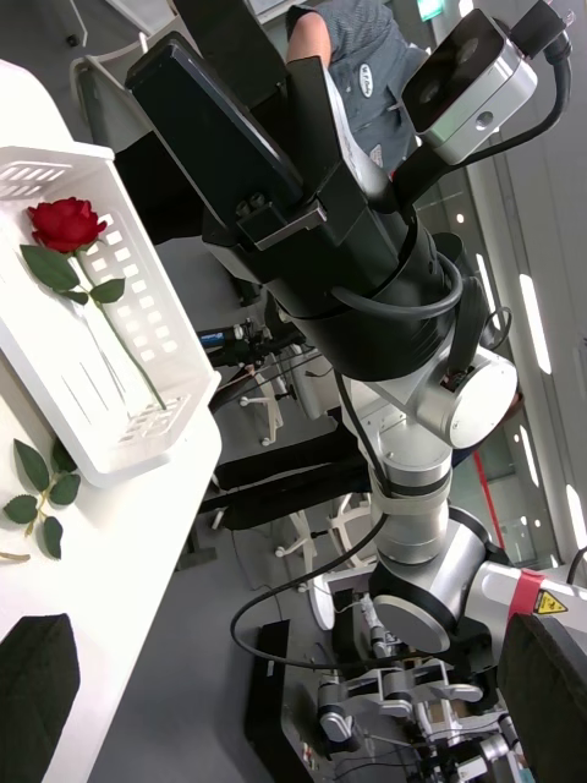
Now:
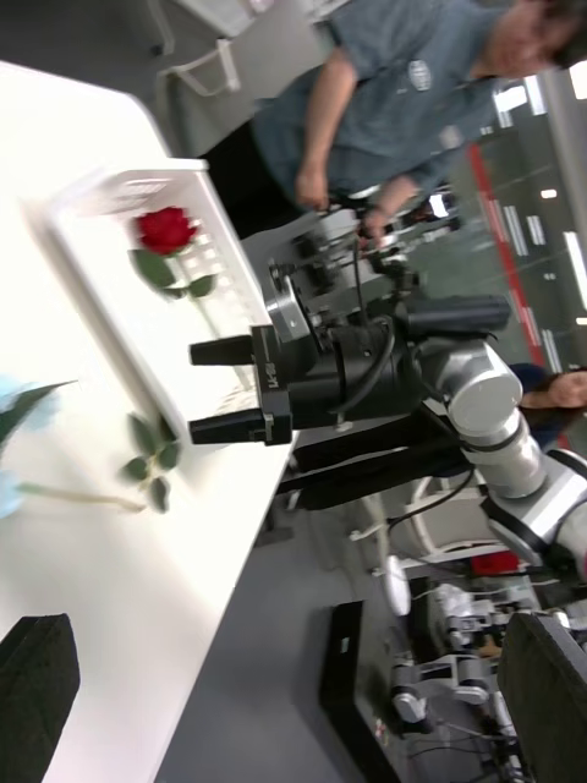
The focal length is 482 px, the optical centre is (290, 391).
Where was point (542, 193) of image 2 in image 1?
[457, 217]
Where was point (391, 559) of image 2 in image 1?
[316, 574]
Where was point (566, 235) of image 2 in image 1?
[478, 257]
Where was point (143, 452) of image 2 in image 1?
[31, 487]
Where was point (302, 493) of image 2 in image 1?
[226, 512]
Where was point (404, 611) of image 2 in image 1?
[329, 625]
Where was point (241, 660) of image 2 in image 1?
[159, 697]
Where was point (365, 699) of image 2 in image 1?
[291, 723]
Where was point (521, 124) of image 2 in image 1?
hidden
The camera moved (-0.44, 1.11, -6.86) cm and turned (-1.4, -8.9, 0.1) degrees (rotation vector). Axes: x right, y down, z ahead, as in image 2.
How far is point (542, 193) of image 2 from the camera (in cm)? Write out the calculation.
Match in image 1: (457, 217)
Lens distortion: small
Without the rotation = (457, 217) rotated by (1.4, 8.9, -0.1) degrees = (548, 190)
Disparity in x = 548 - 542 = 6 px, too small to triangulate
Depth ~ 419.9 cm
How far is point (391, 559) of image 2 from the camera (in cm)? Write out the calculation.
Match in image 1: (316, 574)
Lens distortion: small
Without the rotation = (316, 574) rotated by (1.4, 8.9, -0.1) degrees = (392, 564)
Disparity in y = 564 - 559 = 5 px, too small to triangulate
Depth ~ 348.8 cm
